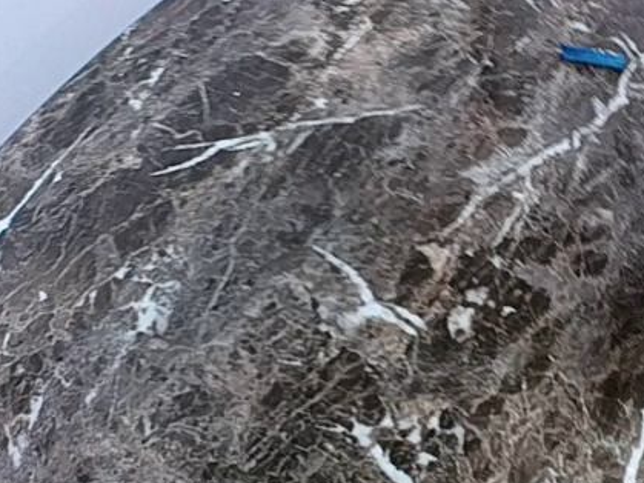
[INFO] distance camera to the surface at (557, 180) (millimeters): 255
[INFO] the surface at (486, 71) camera range (millimeters): 301
[INFO] estimated 3D distance, the surface at (572, 217) to the surface at (511, 288) (millimeters): 51
[INFO] 3D dist the surface at (280, 69) to the surface at (557, 180) (millimeters): 192
